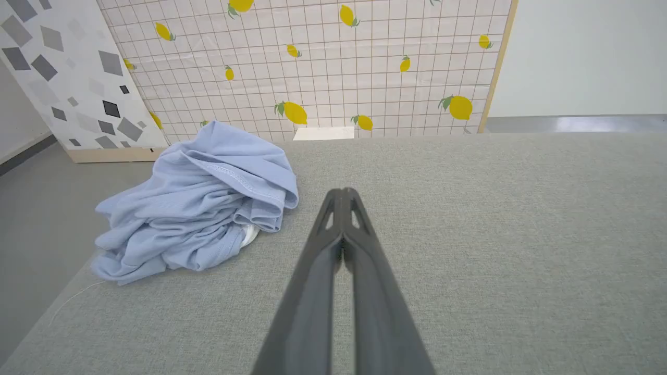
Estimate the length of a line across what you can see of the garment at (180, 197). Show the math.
Physical span ~ 12.3 cm
Edge pixels: (158, 158), (218, 264)
Apparent span = sqrt((218 - 158)**2 + (264 - 158)**2) = 122 px
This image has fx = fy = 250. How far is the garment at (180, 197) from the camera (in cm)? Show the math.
Distance from the camera = focal length * physical span / apparent span = 250 * 12.3 / 122 = 25.2 cm
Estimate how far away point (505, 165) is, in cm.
34.1
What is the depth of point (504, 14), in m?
0.708
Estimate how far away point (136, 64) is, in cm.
87.6
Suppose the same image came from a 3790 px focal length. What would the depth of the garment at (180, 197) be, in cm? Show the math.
Distance from the camera = focal length * physical span / apparent span = 3790 * 12.3 / 122 = 382.1 cm
